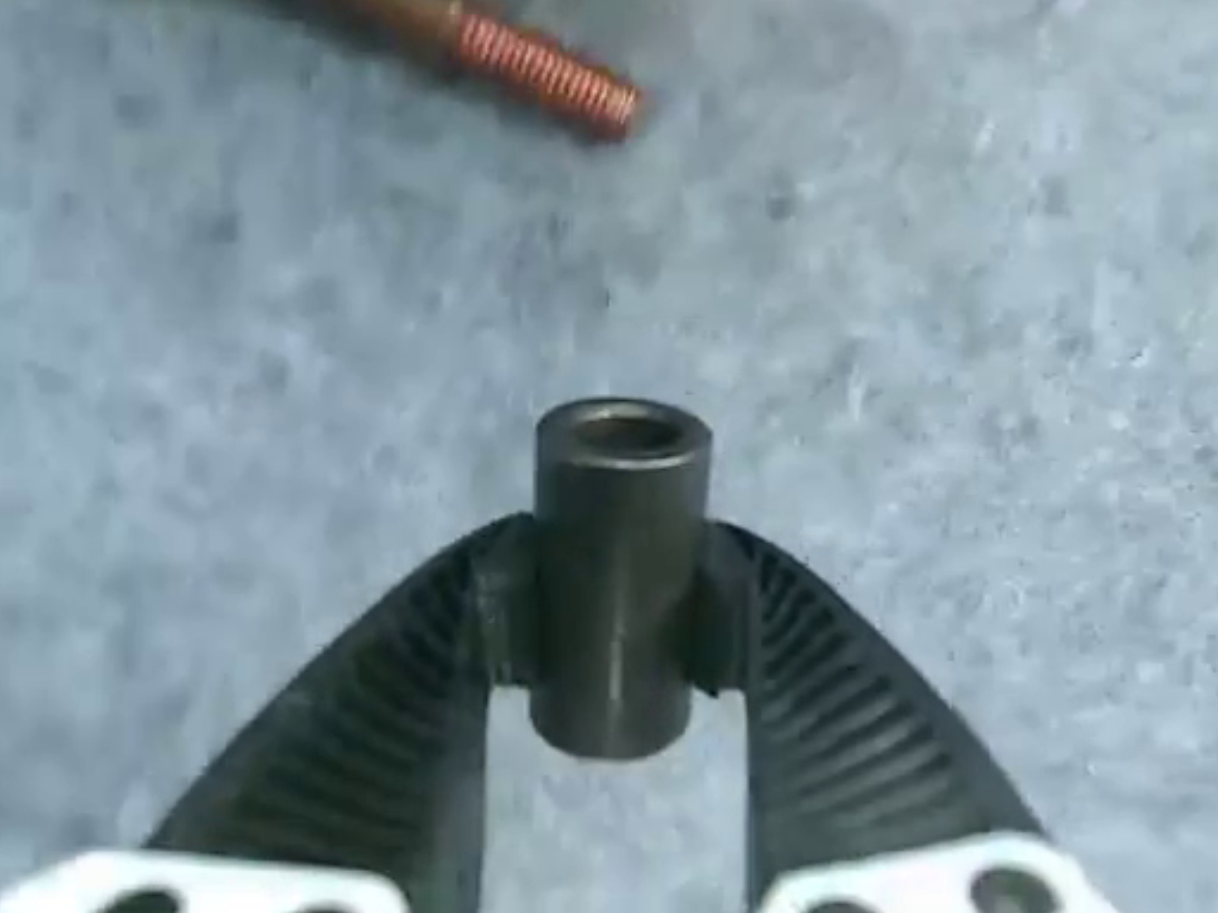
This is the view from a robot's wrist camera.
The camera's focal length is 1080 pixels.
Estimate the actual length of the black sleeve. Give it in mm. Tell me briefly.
About 38 millimetres.
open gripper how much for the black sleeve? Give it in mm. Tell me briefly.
I'd put it at 17 millimetres.
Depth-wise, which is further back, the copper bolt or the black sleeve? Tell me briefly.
The copper bolt is farther.
